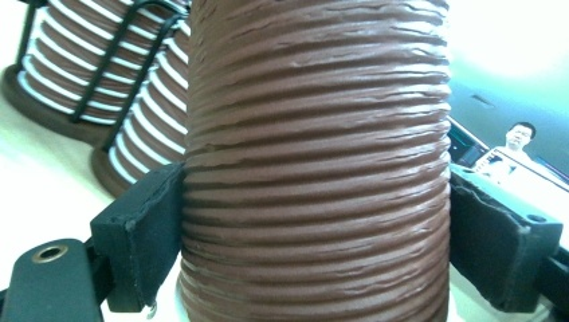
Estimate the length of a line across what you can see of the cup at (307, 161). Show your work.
True size ≈ 6.5 cm
Endpoints: (187, 161), (447, 161)
Size in the image = 447 - 187 = 260 px
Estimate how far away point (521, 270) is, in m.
0.062
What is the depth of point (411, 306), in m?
0.062
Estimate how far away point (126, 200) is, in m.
0.066
